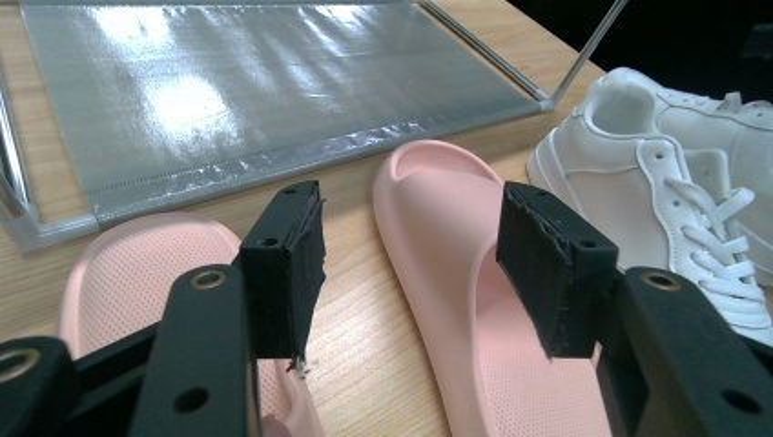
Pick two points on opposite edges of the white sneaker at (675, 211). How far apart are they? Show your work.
Real size ≈ 16.3 cm
Edge pixels: (569, 117), (755, 283)
Apparent size = √((755 − 569)² + (283 − 117)²) = 249 px
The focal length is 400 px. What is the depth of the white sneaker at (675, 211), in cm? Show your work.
Distance from the camera = focal length × real size ÷ apparent size = 400 × 16.3 ÷ 249 = 26.2 cm
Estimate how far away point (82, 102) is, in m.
0.273
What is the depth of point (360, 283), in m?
0.243
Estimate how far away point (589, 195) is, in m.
0.287
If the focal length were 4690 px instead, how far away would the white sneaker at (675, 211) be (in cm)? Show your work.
Distance from the camera = focal length × real size ÷ apparent size = 4690 × 16.3 ÷ 249 = 307.0 cm
